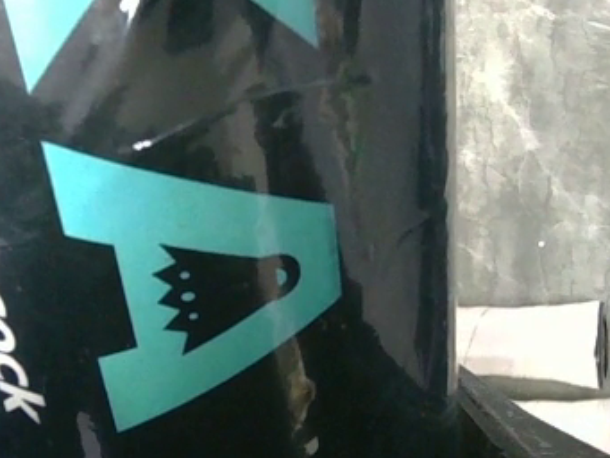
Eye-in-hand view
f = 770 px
How far back from the lens is point (251, 118)? Tell me briefly.
Answer:
Estimated at 6.5 cm.
Find the distance between point (399, 70) and the camera. Tell me briefly.
Answer:
7.3 cm.
distance from camera to point (390, 339)? Tell me briefly.
Answer:
The depth is 8.1 cm.
Let me know the depth of point (42, 165). Tell me briefly.
Answer:
It's about 6.4 cm away.
Report the depth value at point (313, 49). Tell me briefly.
Answer:
Looks like 6.6 cm.
